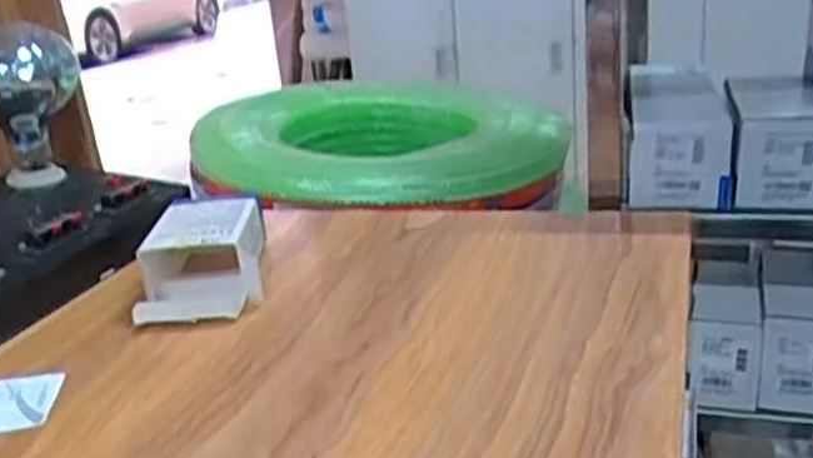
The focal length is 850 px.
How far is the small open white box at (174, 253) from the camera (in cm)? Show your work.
Opposite edges: (136, 258), (261, 258)
Real size ≈ 10.7 cm
Size in pixels = 261 - 136 = 125 px
Distance = focal length × real size / size in pixels = 850 × 10.7 / 125 = 72.8 cm
